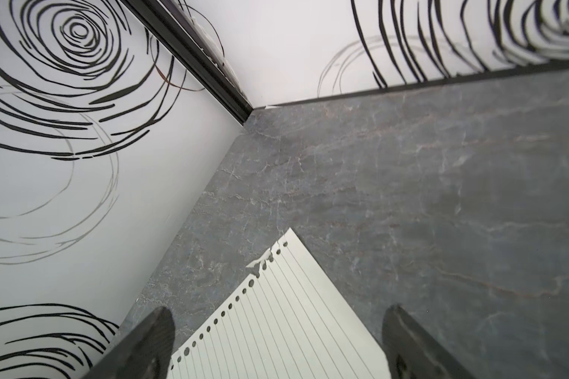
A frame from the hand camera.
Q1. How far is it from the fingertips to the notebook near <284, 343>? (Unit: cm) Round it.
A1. 12 centimeters.

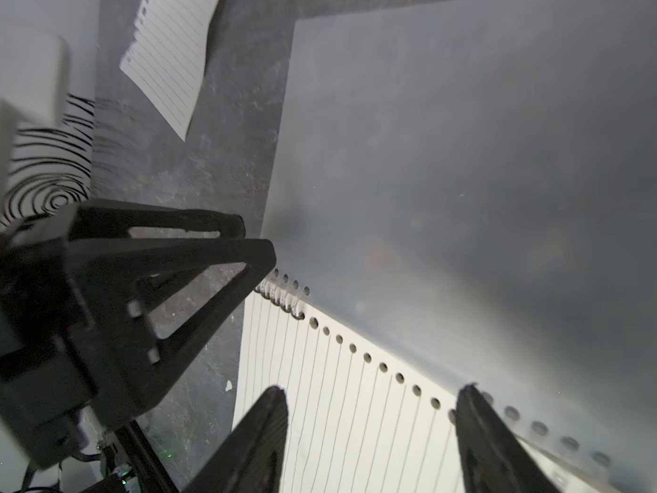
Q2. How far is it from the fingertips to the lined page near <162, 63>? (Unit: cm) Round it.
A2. 34 centimeters.

